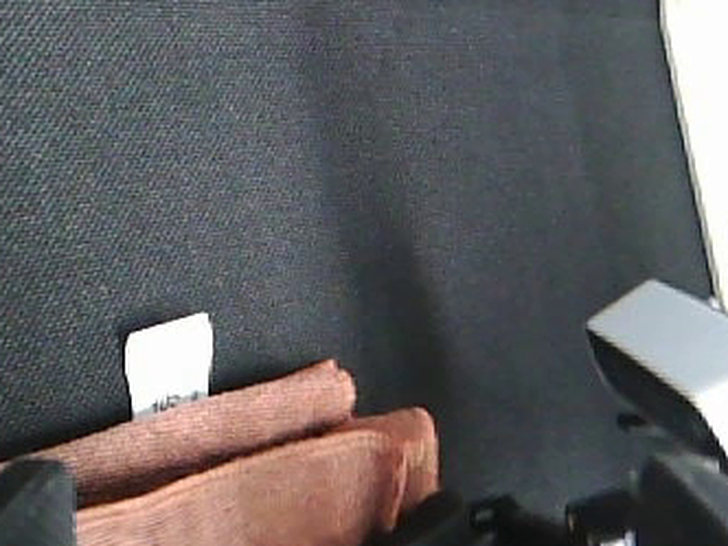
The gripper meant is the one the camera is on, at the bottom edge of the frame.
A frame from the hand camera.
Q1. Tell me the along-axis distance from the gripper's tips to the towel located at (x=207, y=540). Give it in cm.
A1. 15.1 cm.

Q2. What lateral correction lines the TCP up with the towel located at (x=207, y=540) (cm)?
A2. Left by 3.8 cm.

